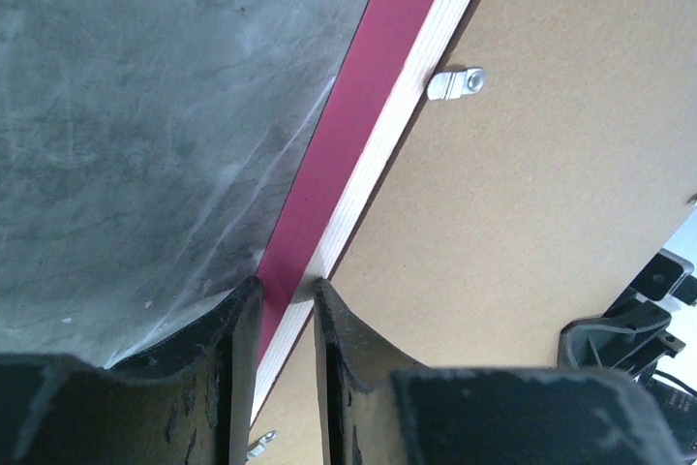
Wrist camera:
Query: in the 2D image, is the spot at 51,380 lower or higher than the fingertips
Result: Lower
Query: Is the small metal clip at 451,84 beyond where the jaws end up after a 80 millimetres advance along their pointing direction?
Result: No
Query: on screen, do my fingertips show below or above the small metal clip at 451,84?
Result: Below
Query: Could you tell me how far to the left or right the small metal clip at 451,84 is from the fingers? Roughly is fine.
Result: 52 millimetres right
